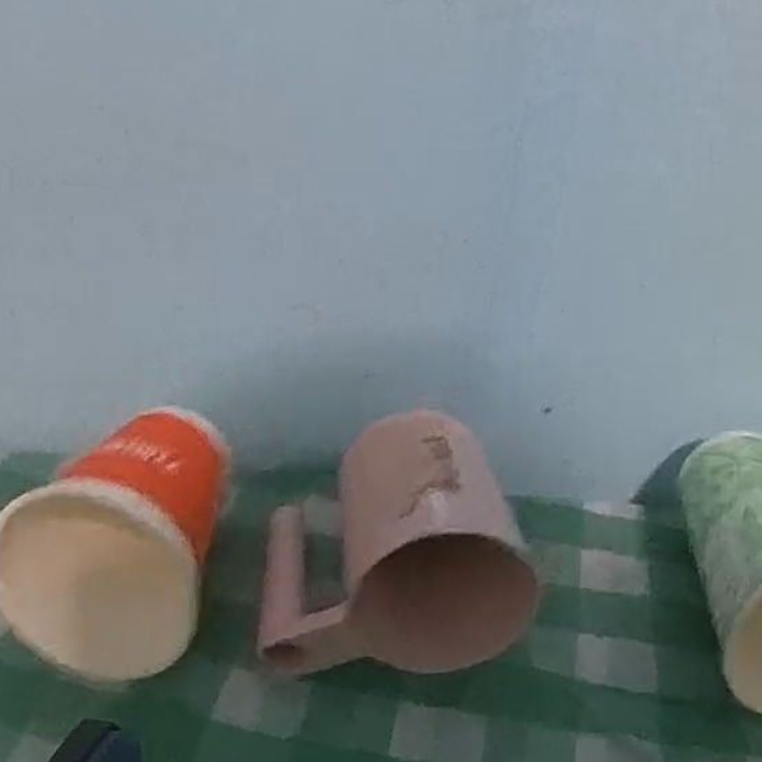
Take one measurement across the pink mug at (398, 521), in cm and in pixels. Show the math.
Real size ≈ 10.7 cm
Edge pixels: (398, 415), (398, 669)
Size in the image = 669 - 415 = 254 px
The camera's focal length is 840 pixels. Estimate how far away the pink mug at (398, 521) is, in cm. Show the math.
Distance = focal length * real size / size in the image = 840 * 10.7 / 254 = 35.4 cm
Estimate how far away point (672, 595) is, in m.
0.390
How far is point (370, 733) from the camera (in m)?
0.305
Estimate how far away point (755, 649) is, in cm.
33.7
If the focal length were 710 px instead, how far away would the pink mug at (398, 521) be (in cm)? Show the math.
Distance = focal length * real size / size in the image = 710 * 10.7 / 254 = 29.9 cm
